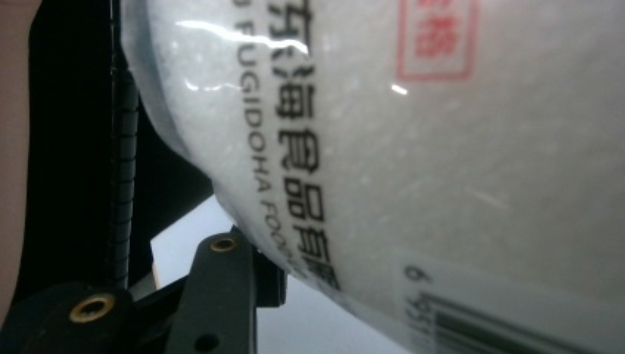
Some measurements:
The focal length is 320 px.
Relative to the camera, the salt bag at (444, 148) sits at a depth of 5 cm.
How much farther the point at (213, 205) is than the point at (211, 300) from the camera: 31 cm.
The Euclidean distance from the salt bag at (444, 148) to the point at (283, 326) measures 23 cm.
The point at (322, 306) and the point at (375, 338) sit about 5 cm from each other.
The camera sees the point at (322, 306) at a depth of 24 cm.
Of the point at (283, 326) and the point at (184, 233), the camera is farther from the point at (184, 233).
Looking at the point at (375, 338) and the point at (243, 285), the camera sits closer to the point at (243, 285).
